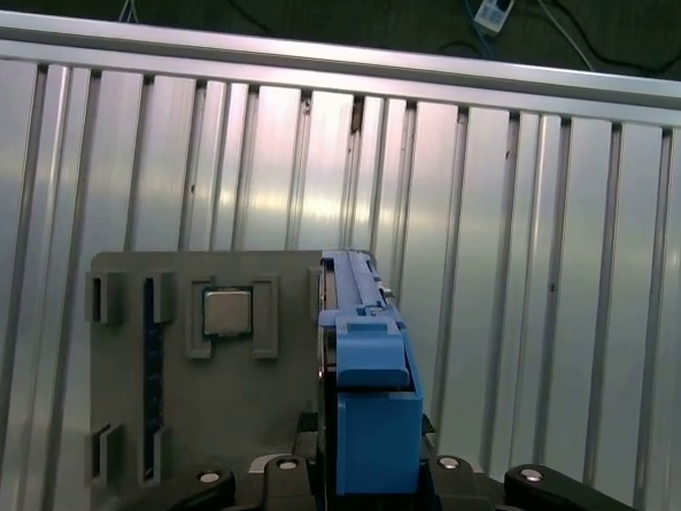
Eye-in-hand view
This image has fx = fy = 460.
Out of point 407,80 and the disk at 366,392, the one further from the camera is point 407,80.
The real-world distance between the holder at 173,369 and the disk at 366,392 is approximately twenty-five centimetres.
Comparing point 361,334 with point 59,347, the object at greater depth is point 59,347.
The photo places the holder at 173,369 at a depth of thirty-two centimetres.
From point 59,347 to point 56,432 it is six centimetres.
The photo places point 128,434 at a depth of thirty-two centimetres.
